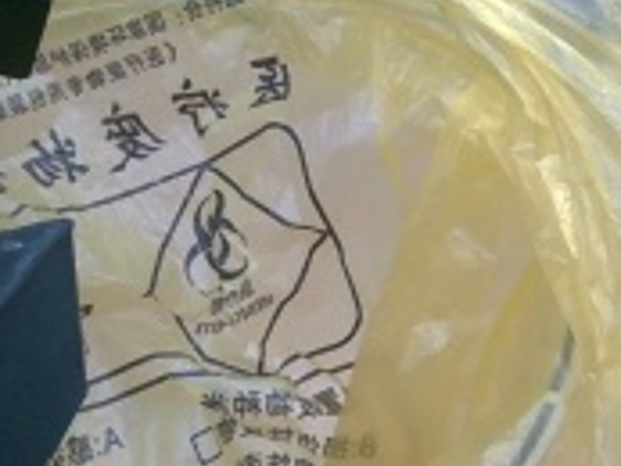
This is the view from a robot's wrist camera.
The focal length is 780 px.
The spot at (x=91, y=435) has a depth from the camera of 18 cm.
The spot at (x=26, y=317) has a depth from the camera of 8 cm.
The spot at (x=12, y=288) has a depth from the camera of 7 cm.
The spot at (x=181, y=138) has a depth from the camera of 19 cm.
